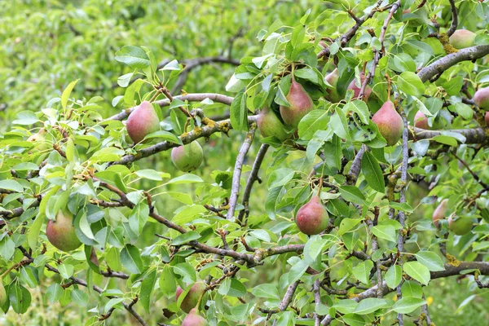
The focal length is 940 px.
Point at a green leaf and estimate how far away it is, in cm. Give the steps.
Location: (147, 288)
Endpoints: (143, 307), (151, 270)
Span in the image = √((151 − 143)² + (307 − 270)²) = 38 px
Real span ≈ 6.9 cm
Depth = focal length × real span ÷ span in the image = 940 × 6.9 ÷ 38 = 170.7 cm
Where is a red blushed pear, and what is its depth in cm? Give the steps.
Location: (296, 104)
Endpoints: (292, 125), (300, 84)
Span in the image = √((300 − 292)² + (125 − 84)²) = 42 px
Real span ≈ 7.6 cm
Depth = focal length × real span ÷ span in the image = 940 × 7.6 ÷ 42 = 170.1 cm
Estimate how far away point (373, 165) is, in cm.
170.1
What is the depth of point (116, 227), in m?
1.56
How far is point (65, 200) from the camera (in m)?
1.50
